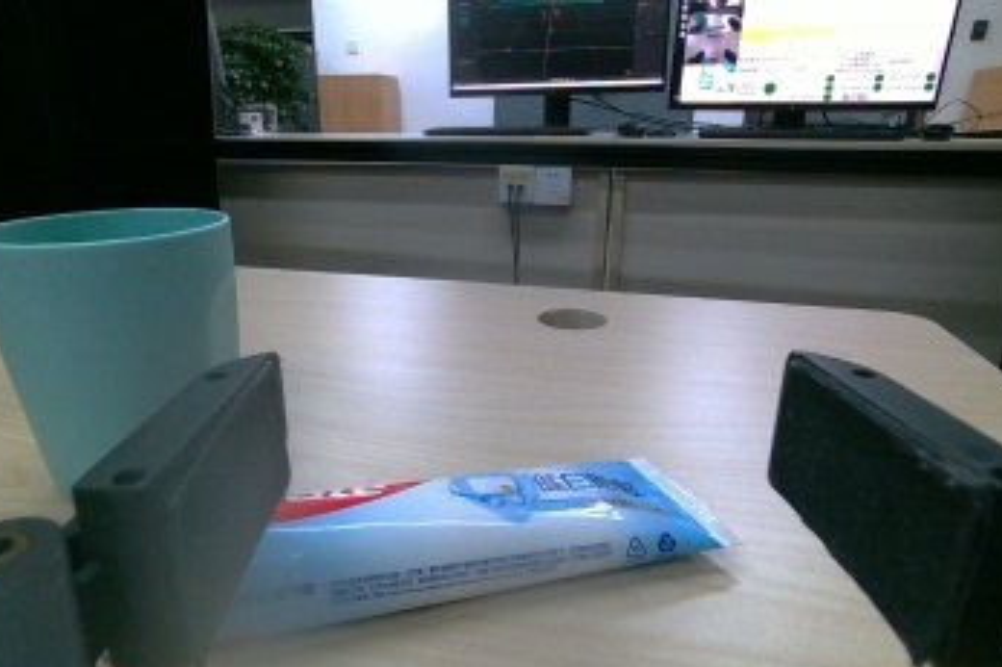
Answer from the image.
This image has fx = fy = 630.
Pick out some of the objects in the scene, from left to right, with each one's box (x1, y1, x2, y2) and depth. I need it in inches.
blue toothpaste tube: [219, 459, 736, 641], 6.9 in
green potted plant: [219, 20, 309, 130], 91.2 in
computer monitor: [448, 0, 670, 127], 65.6 in
power outlet: [497, 165, 534, 205], 56.7 in
power outlet: [531, 167, 572, 205], 56.1 in
computer monitor: [670, 0, 959, 124], 57.3 in

